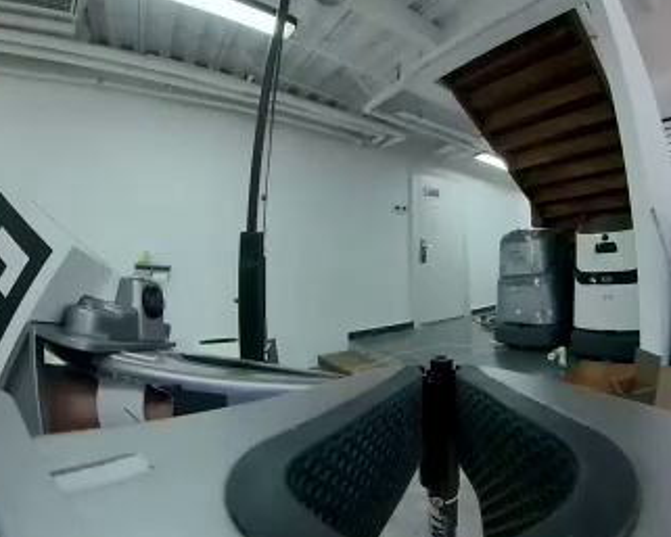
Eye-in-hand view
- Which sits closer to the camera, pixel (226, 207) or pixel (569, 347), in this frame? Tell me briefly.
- It looks like pixel (569, 347) is nearer.
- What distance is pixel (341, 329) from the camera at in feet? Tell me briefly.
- 10.8 feet, roughly.
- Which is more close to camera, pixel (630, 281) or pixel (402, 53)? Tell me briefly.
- Pixel (630, 281) sits closer.
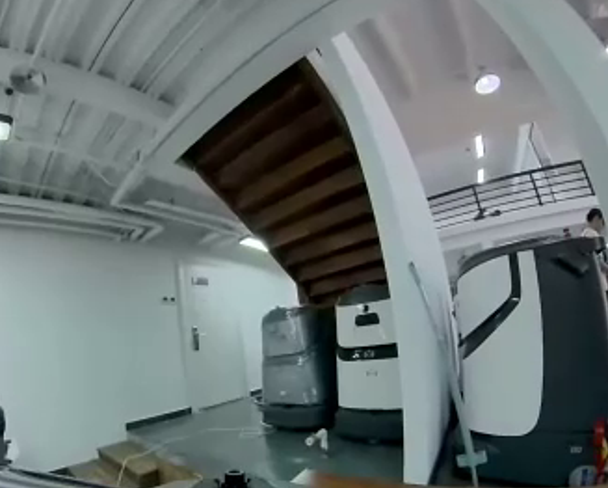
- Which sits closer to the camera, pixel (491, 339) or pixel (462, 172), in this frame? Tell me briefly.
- It looks like pixel (491, 339) is nearer.
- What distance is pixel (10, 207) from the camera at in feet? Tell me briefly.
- 5.5 feet, roughly.
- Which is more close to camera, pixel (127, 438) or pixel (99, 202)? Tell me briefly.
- Pixel (127, 438) sits closer.
